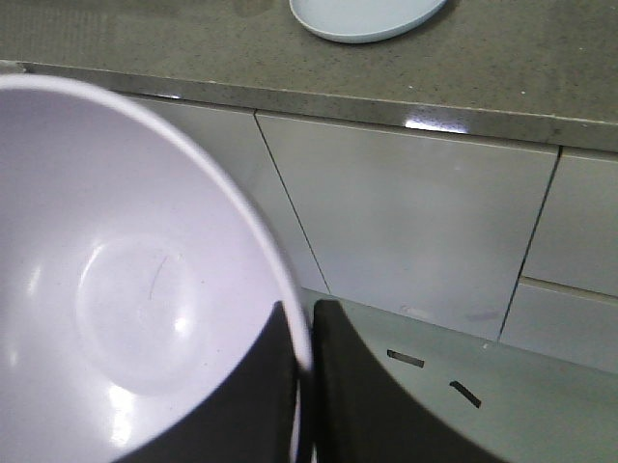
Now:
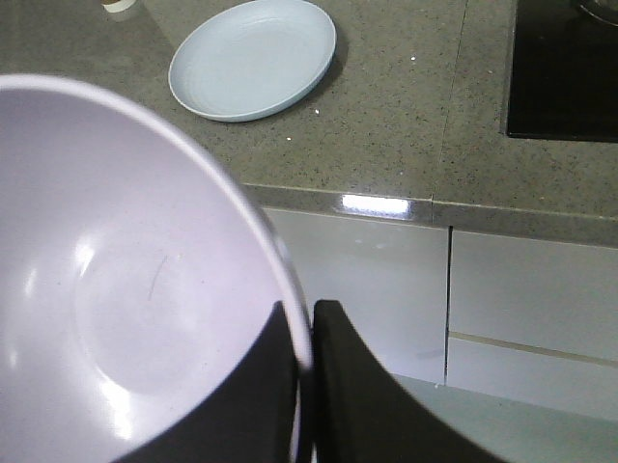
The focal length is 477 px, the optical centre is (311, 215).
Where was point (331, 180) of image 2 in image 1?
[451, 97]
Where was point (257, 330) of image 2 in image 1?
moved
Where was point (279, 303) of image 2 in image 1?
on the gripper
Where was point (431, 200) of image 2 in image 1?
[553, 116]
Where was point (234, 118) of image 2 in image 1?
[352, 37]
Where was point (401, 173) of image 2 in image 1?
[522, 92]
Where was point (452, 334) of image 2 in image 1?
[527, 280]
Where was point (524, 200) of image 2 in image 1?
out of view
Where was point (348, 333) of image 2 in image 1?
on the gripper
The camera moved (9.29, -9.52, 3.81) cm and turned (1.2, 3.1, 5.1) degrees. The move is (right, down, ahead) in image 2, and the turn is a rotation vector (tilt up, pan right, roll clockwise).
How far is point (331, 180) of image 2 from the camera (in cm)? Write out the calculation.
Same point in image 1: (451, 97)
Lens distortion: small
Corrected for the turn = (451, 97) rotated by (-1.2, -3.1, -5.1) degrees = (412, 98)
Shift in y = 98 - 180 = -82 px
Pixels from centre = 98 - 215 = -117 px
Depth = (focal length * move down - pixels from centre * move ahead) / shift = (477 * (-9.52) - (-117) * 3.81) / (-82) = (-4541.04 - (-445.77)) / (-82) = -4095.27 / (-82) = 49.9 cm
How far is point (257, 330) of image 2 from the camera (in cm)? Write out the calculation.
Same point in image 1: it moved, so can't triangulate
Depth by eye ≈ 14.0 cm
